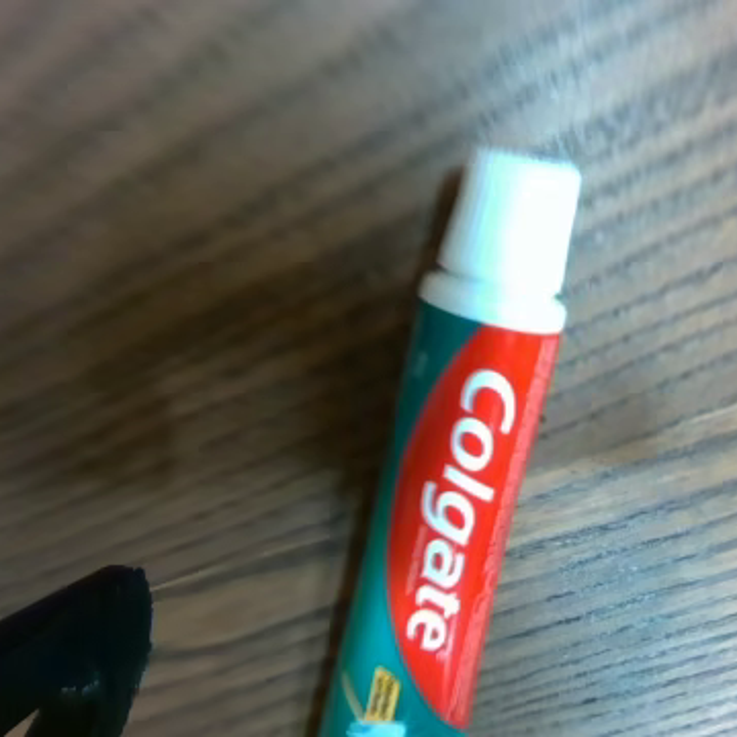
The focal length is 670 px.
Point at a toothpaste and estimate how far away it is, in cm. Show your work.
Location: (482, 359)
Edges: (392, 438), (522, 468)
Size in pixels = √((522 - 392)² + (468 - 438)²) = 133 px
Actual size ≈ 2.0 cm
Distance = focal length × actual size / size in pixels = 670 × 2.0 / 133 = 10.1 cm
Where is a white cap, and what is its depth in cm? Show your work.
Location: (512, 213)
Edges: (498, 285), (520, 156)
Size in pixels = √((520 - 498)² + (285 - 156)²) = 131 px
Actual size ≈ 1.8 cm
Distance = focal length × actual size / size in pixels = 670 × 1.8 / 131 = 9.2 cm
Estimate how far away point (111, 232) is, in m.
0.104
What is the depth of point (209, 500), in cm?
11.6
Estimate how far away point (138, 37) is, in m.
0.098
